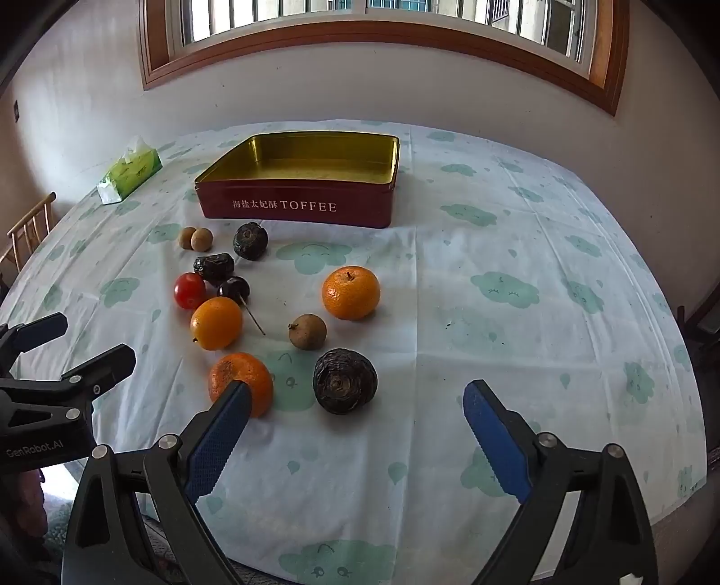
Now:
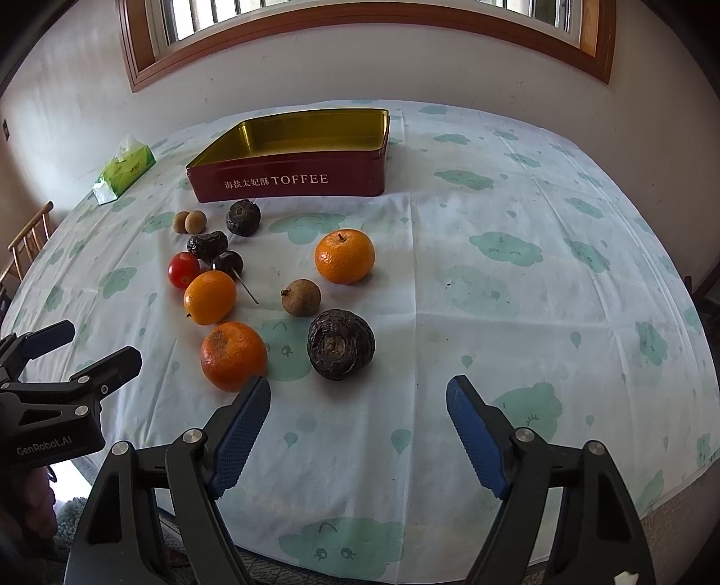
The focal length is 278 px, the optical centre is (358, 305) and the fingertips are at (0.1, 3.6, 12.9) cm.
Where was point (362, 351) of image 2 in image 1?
[366, 390]
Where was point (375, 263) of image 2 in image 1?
[379, 301]
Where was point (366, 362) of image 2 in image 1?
[368, 400]
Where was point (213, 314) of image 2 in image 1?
[220, 341]
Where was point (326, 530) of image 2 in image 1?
[324, 550]
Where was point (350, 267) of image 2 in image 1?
[356, 305]
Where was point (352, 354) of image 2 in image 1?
[356, 392]
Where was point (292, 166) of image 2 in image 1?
[301, 192]
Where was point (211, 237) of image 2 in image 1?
[218, 260]
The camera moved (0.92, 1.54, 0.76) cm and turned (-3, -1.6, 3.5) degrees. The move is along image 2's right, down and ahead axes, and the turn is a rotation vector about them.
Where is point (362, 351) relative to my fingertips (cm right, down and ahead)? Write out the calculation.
Same point in image 1: (366, 390)
Lens distortion: too large to triangulate
Estimated depth ≈ 14.9 cm
Right of the camera = (x − centre x) × depth / focal length = (362 − 358) × 14.9 / 278 = 0.2 cm
Down from the camera = (y − centre y) × depth / focal length = (351 − 305) × 14.9 / 278 = 2.5 cm
Offset = (right, down, depth) − fingertips = (0.2, 2.5, 14.9) − (0.1, 3.6, 12.9) = (0.1, -1.1, 2.0) cm
If I closed now, would that point be between the fingertips? no
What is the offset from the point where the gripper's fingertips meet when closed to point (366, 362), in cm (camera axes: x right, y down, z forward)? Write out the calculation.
Same point in image 1: (368, 400)
Lens distortion: too large to triangulate
Estimated depth ≈ 15.5 cm
Right of the camera = (x − centre x) × depth / focal length = (366 − 358) × 15.5 / 278 = 0.4 cm
Down from the camera = (y − centre y) × depth / focal length = (362 − 305) × 15.5 / 278 = 3.2 cm
Offset = (right, down, depth) − fingertips = (0.4, 3.2, 15.5) − (0.1, 3.6, 12.9) = (0.3, -0.4, 2.6) cm
If I closed now, would that point be between the fingertips? no
